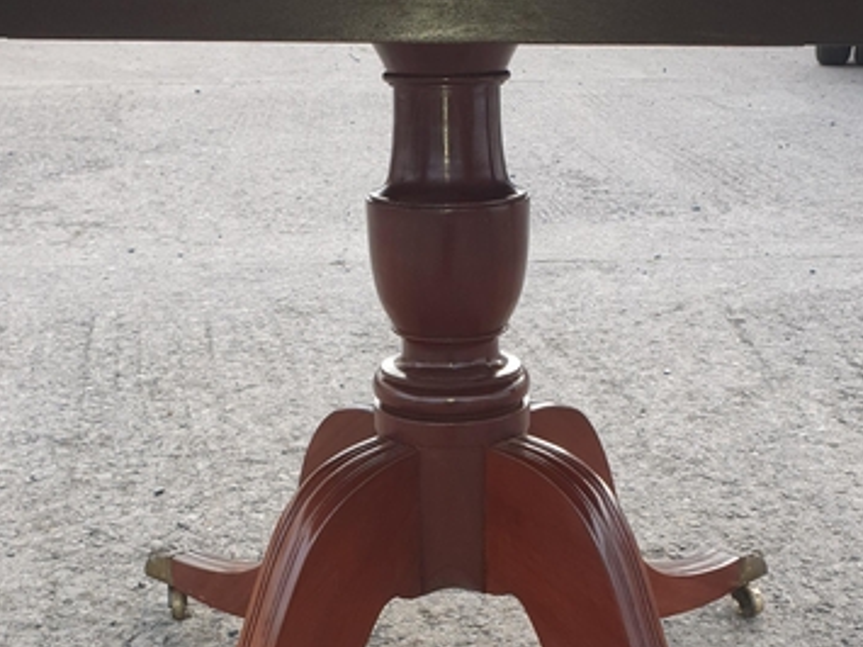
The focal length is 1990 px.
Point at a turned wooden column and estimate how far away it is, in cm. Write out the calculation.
Position in the image: (450, 288)
Edges: (446, 44), (455, 584)
Apparent size = √((455 − 446)² + (584 − 44)²) = 540 px
Physical size ≈ 38.6 cm
Depth = focal length × physical size / apparent size = 1990 × 38.6 / 540 = 142.2 cm
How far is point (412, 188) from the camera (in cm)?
141.4
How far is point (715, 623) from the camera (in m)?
1.853
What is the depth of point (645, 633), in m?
1.426
